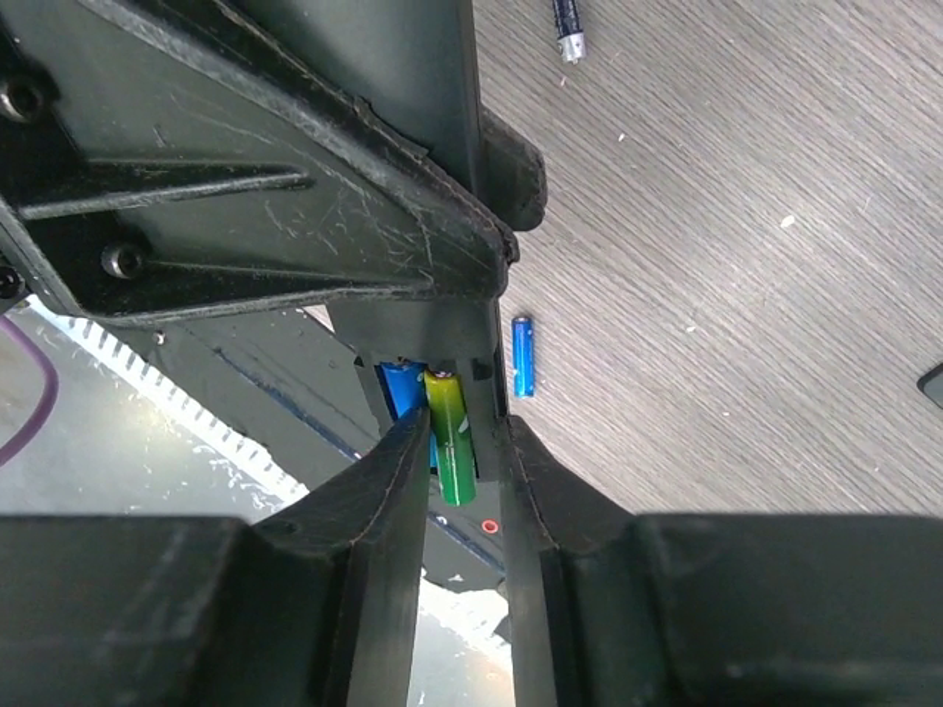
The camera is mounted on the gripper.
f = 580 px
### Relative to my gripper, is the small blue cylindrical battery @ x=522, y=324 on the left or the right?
Right

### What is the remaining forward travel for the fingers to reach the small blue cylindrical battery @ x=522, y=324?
Around 0.112m

